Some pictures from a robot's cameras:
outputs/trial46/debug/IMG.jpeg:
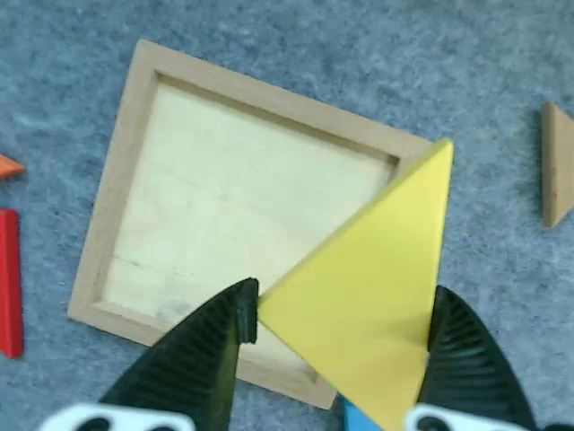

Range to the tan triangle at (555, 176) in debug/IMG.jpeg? About 0.152 m.
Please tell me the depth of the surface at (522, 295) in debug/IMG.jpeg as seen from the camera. About 0.168 m.
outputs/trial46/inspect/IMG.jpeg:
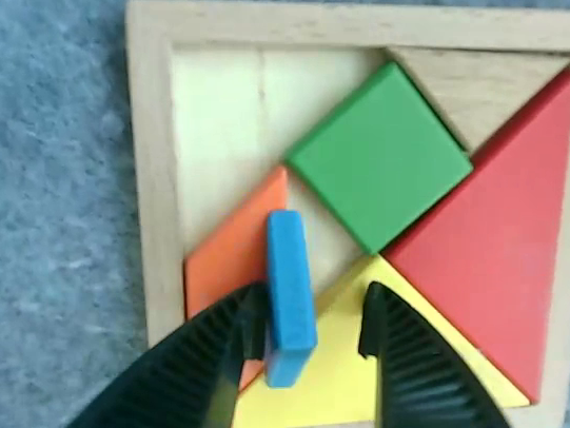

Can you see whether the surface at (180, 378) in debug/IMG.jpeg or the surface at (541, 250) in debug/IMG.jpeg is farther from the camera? The surface at (541, 250) in debug/IMG.jpeg.
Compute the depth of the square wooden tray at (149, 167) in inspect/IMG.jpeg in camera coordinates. About 0.113 m.
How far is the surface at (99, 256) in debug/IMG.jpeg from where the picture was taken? About 0.169 m.
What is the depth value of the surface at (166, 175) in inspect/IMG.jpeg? About 0.114 m.
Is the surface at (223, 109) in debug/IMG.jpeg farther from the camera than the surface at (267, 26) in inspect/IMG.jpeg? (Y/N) Y.
